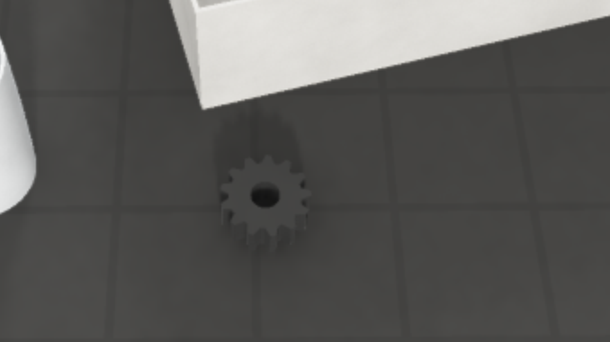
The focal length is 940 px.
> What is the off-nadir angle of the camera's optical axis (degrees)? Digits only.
29
